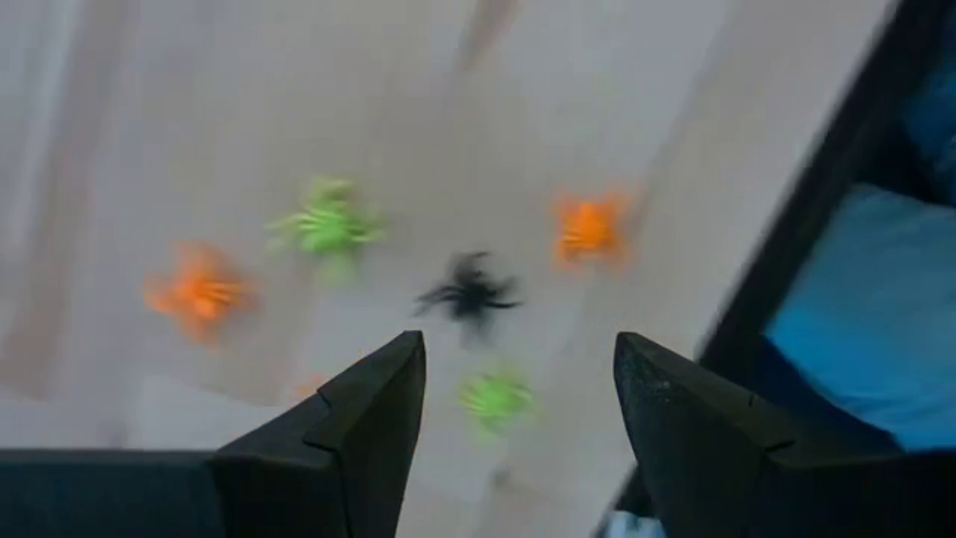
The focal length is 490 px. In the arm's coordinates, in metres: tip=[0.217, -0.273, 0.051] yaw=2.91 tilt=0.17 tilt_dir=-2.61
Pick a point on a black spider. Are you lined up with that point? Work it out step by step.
Black spider: pixel (471, 292)
Going straight down, the gripper lands at: (488, 287)
Error right in the picture: about -0.006 m
Error up in the picture: about -0.001 m
Picture right, in the arm's axes = (cos(yaw), sin(yaw)) = (cos(2.91), sin(2.91)) = (-0.973, 0.230)
Picture up, in the arm's axes = (-sin(yaw), cos(yaw)) = (-0.230, -0.973)
Move = error right * picture right + error up * picture up = -0.006 * (-0.973, 0.230) + (-0.001) * (-0.230, -0.973) = (0.006, 0.000) m
Target = tip + move = (0.217, -0.273) + (0.006, 0.000) = (0.223, -0.273) m
Distance to move = sqrt(0.006^2 + 0.000^2) = 0.006 m
Lined up (within 0.02 m)? 0.006 < 0.02, so yes
